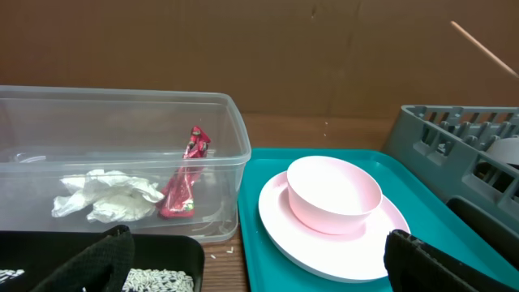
Question: Please give the horizontal and the vertical move that line up the jaws with the black tray @ [172, 252]. Roughly is fine.
Answer: 8 centimeters to the left, then 13 centimeters down

Question: pointing at the plate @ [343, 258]: required horizontal and vertical move
Roughly is fine.
Answer: 9 centimeters to the right, then 16 centimeters down

Question: Estimate how far the teal tray @ [436, 225] sits to the left or right of the gripper tips. Roughly is fine.
Answer: 25 centimeters to the right

Question: How far ahead of your fingertips is the plate, counting only the way the gripper faces? Roughly is fine.
Answer: 13 centimeters

Question: From where this photo was taken, how far away is the teal tray @ [436, 225]? Roughly is fine.
Answer: 36 centimeters

